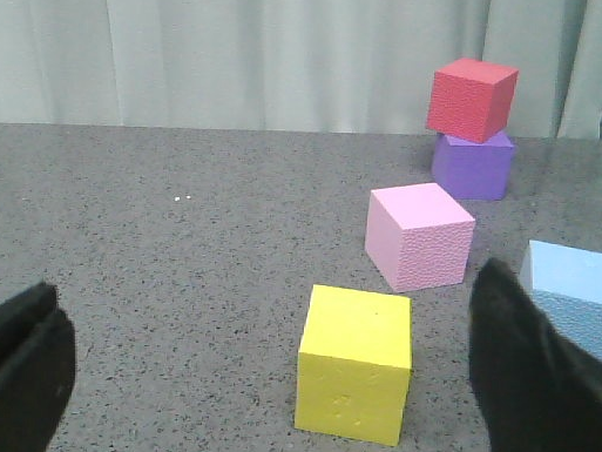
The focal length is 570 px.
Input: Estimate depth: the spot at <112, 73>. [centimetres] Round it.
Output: 69 centimetres
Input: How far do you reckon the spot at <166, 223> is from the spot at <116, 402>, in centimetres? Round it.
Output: 21 centimetres
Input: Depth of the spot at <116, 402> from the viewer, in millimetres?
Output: 358 millimetres
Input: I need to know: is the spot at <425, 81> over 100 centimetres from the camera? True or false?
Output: false
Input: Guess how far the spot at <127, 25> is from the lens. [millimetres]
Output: 665 millimetres
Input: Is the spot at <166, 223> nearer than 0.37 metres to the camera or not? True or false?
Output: false
